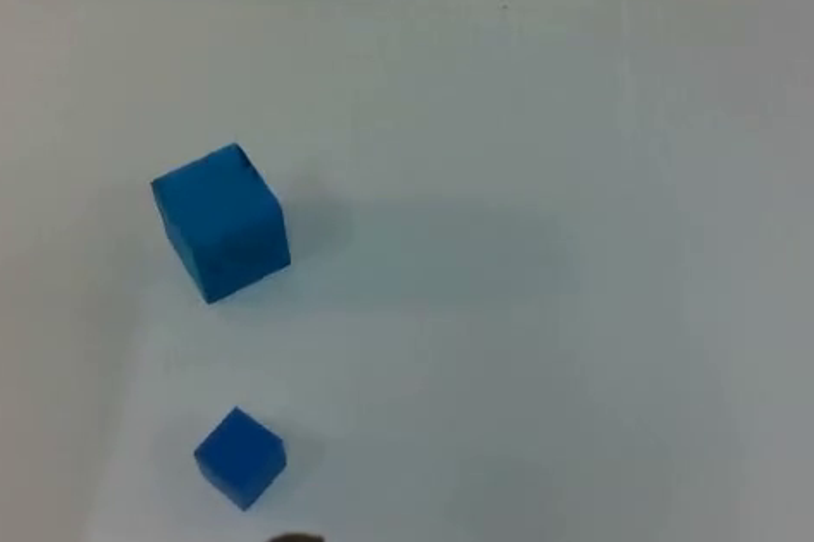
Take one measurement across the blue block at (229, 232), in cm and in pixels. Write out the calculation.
True size ≈ 6.6 cm
Opposite edges: (194, 162), (253, 280)
Size in pixels = √((253 - 194)² + (280 - 162)²) = 132 px
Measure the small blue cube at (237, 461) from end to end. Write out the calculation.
True size ≈ 3.4 cm
Opposite edges: (215, 486), (267, 429)
Size in pixels = √((267 - 215)² + (486 - 429)²) = 77 px
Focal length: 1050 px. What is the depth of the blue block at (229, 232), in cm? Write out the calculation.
Depth = focal length × true size / size in pixels = 1050 × 6.6 / 132 = 52.5 cm
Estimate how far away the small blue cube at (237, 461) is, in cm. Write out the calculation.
Depth = focal length × true size / size in pixels = 1050 × 3.4 / 77 = 46.4 cm
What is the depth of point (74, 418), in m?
0.50
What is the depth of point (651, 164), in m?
0.58
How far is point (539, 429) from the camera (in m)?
0.49
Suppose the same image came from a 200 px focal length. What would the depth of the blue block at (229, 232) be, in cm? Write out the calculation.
Depth = focal length × true size / size in pixels = 200 × 6.6 / 132 = 10.0 cm
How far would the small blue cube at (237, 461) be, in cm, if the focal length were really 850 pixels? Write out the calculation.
Depth = focal length × true size / size in pixels = 850 × 3.4 / 77 = 37.5 cm
